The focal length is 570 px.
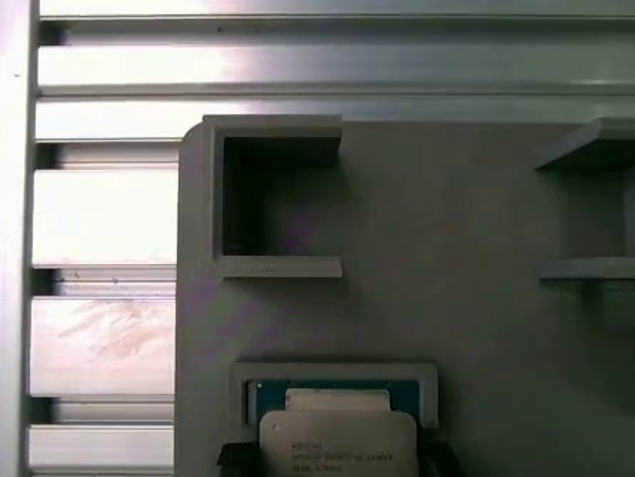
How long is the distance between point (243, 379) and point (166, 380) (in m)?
0.03

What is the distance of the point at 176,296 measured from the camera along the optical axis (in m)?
0.17

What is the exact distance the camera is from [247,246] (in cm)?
16.1

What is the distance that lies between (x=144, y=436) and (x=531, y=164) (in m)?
0.14

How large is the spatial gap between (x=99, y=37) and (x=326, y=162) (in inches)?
3.45

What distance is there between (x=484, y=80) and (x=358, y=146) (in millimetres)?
47

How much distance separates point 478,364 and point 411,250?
3.9 cm

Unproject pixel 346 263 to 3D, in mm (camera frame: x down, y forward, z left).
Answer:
(7, 171, -8)

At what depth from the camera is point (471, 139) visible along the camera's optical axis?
0.569 ft

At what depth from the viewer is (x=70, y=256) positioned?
0.577 ft

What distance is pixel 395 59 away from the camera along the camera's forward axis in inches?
7.17

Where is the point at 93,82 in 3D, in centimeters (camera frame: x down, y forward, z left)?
(-5.0, 18.0, 7.2)

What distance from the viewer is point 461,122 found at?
0.18m

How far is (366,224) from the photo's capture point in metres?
0.17

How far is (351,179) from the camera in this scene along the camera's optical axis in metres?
0.17

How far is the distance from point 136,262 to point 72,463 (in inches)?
2.57

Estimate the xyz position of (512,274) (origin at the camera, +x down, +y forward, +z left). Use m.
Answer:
(0.011, 0.171, -0.059)

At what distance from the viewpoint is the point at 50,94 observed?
0.18m
